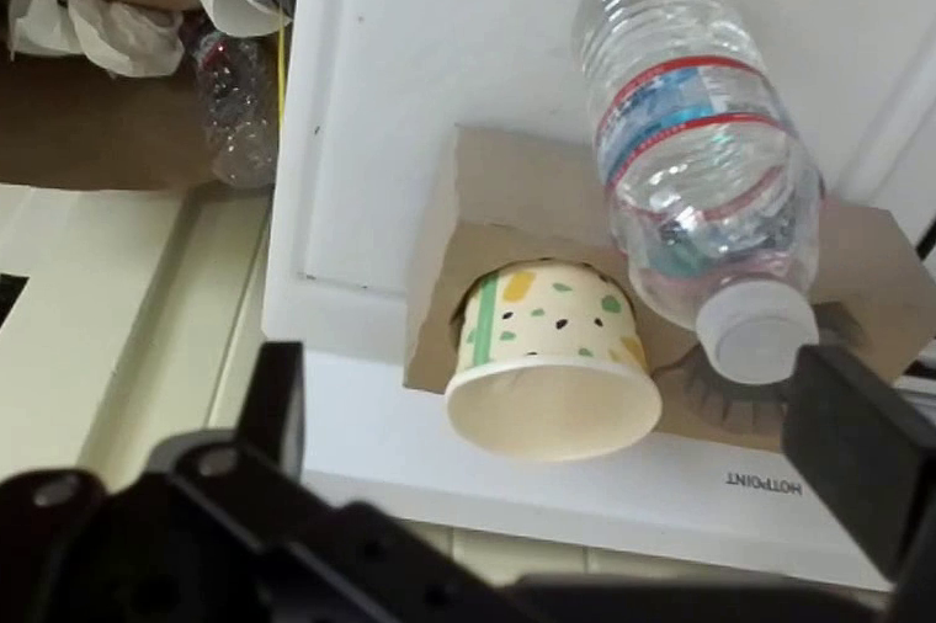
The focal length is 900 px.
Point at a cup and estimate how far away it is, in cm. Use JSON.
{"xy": [554, 397], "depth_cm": 41.3}
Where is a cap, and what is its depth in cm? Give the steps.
Location: (756, 317)
Edges: (707, 356), (808, 306)
Apparent span = √((808 - 707)² + (356 - 306)²) = 113 px
Real span ≈ 2.8 cm
Depth = focal length · real span / apparent span = 900 · 2.8 / 113 = 22.3 cm
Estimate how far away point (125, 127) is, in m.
0.677
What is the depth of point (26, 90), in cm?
64.4
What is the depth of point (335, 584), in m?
0.086
